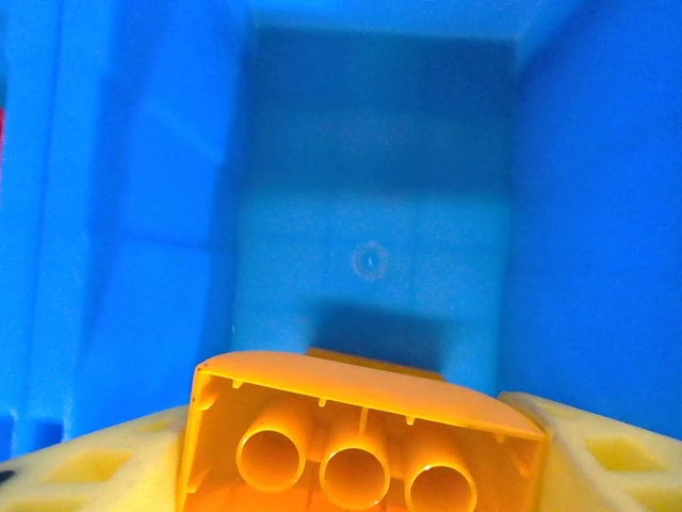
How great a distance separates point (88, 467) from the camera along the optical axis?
0.072m

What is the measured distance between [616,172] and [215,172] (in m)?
0.137

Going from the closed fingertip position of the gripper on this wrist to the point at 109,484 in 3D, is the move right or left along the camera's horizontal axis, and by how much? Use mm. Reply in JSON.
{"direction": "left", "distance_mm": 36}

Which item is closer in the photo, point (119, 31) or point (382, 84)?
point (119, 31)

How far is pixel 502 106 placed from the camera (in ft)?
0.639

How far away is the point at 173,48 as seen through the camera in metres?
0.123

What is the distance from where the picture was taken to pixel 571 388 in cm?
13.1

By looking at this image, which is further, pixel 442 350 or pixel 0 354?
pixel 442 350

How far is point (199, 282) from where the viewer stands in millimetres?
155

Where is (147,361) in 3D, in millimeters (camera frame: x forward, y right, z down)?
(120, -57, 30)

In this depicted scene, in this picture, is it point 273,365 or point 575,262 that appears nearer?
point 273,365

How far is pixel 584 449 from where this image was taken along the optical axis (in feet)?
0.215

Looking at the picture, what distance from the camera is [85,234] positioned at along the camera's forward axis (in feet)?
0.297

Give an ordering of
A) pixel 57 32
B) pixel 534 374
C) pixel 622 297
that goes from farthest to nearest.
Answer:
1. pixel 534 374
2. pixel 622 297
3. pixel 57 32

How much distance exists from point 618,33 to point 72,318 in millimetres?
166

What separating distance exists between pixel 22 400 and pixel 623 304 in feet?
0.485

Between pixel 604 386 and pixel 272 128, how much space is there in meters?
0.167

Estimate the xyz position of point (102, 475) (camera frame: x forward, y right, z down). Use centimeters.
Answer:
(6.9, -4.0, 3.7)

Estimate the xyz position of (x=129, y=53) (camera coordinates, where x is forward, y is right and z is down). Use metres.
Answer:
(0.101, -0.053, -0.050)

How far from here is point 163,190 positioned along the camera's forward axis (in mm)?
123

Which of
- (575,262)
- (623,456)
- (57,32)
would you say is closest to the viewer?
(623,456)

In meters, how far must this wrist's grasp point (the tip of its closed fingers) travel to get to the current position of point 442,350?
0.110

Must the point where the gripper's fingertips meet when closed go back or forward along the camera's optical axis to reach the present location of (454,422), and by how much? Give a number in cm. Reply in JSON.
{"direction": "back", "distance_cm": 2.4}

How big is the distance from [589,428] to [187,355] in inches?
4.88

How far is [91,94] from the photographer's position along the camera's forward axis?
0.298ft

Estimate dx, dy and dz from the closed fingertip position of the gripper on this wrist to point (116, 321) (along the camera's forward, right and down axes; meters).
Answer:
(0.011, -0.059, -0.020)

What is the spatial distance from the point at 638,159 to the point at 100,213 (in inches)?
5.35
